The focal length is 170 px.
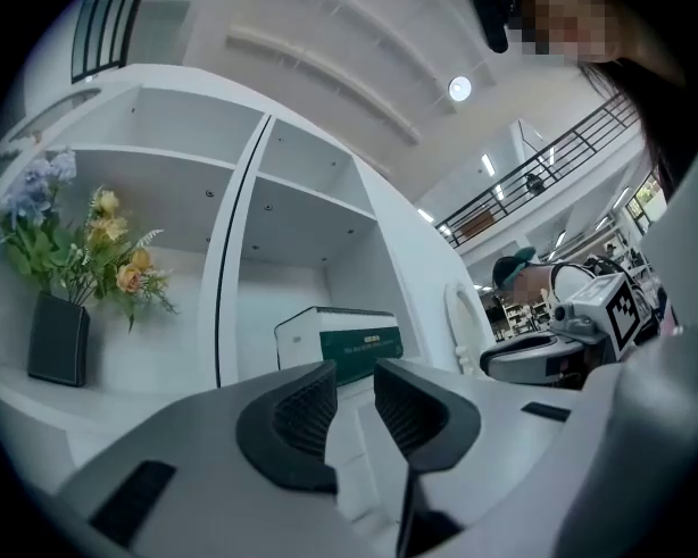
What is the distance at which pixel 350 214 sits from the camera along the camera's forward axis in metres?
0.346

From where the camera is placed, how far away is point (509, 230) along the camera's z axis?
2880 millimetres

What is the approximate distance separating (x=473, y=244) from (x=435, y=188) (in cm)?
259.2

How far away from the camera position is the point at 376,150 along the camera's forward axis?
14.499ft

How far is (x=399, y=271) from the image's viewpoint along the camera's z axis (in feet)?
1.081

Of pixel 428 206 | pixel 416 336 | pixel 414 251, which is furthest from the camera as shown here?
pixel 428 206

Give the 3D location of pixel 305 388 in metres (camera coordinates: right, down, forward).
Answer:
(-0.021, 0.051, 0.072)

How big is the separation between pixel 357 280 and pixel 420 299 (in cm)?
53.0

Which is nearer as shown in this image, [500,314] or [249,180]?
[249,180]

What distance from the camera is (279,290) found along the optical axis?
421 millimetres

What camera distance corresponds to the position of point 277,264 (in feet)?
1.471

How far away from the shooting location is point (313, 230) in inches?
14.45

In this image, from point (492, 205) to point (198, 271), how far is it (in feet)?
17.084

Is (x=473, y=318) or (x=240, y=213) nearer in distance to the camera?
(x=240, y=213)

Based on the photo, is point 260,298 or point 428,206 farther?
point 428,206

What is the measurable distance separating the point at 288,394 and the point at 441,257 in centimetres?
160.4

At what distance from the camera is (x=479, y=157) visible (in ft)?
12.316

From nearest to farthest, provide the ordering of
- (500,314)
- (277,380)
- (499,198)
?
(277,380)
(499,198)
(500,314)

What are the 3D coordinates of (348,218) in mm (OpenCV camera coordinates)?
(-2, -130, 357)

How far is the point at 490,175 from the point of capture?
397.8cm

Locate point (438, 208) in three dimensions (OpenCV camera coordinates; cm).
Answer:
(300.7, -239.3, 515.7)

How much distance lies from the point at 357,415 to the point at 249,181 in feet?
1.761

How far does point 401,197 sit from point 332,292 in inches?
58.14
